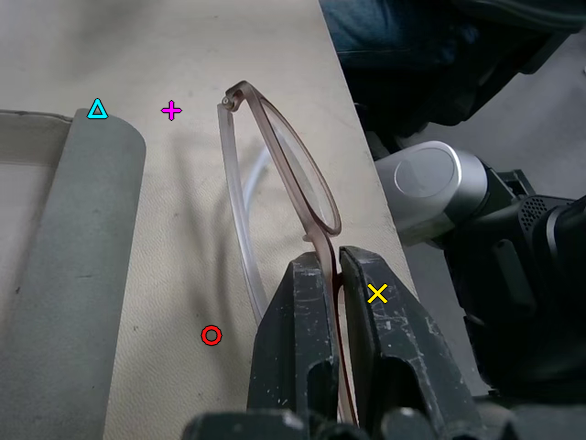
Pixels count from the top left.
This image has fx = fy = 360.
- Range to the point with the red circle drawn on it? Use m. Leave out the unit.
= 0.115
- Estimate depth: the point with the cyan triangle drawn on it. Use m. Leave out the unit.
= 0.145
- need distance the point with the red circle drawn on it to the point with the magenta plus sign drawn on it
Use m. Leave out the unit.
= 0.095
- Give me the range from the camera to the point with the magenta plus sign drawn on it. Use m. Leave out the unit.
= 0.152
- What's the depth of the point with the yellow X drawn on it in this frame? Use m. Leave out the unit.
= 0.073
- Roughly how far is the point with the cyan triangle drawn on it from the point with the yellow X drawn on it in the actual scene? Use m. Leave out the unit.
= 0.135
